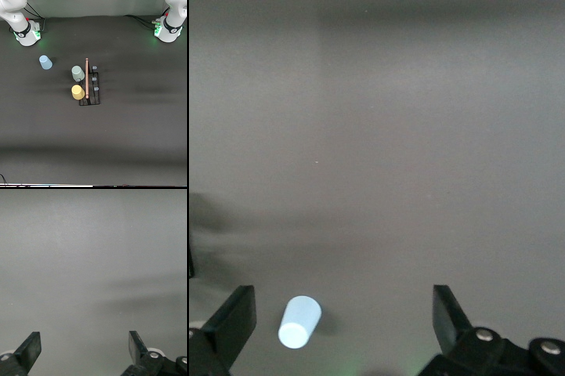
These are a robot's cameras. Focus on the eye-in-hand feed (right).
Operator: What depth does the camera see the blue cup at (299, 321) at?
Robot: Somewhere near 58.2 cm.
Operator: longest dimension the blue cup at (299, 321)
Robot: 10.4 cm, roughly.
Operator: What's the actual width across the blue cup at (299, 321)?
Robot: The blue cup at (299, 321): about 6.9 cm.
